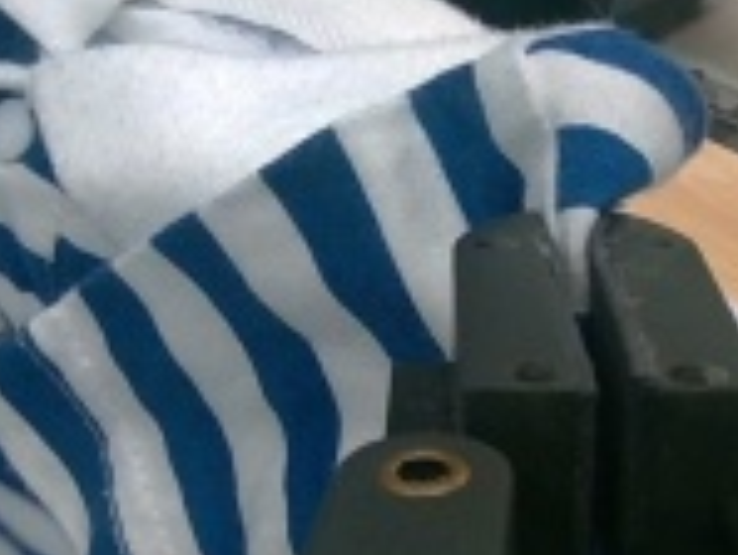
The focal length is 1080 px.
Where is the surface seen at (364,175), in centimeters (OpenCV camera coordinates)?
(0.0, -1.0, 11.2)

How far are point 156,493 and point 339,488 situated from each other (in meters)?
0.10

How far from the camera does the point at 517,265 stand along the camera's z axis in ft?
0.32

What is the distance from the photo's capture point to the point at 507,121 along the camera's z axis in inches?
4.16

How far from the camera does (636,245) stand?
101 millimetres

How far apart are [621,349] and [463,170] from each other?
32 mm

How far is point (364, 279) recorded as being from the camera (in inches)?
4.49

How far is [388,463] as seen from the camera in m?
0.07

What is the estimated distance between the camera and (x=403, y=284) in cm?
11.4

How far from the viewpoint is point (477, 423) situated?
0.08m

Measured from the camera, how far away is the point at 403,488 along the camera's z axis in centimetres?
7.2

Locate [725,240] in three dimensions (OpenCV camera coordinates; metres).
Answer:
(0.127, -0.013, 0.373)

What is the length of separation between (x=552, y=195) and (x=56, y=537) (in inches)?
6.76

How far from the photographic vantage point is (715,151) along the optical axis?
41.5 cm

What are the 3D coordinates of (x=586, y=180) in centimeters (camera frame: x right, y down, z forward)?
(2.2, -1.0, 10.9)
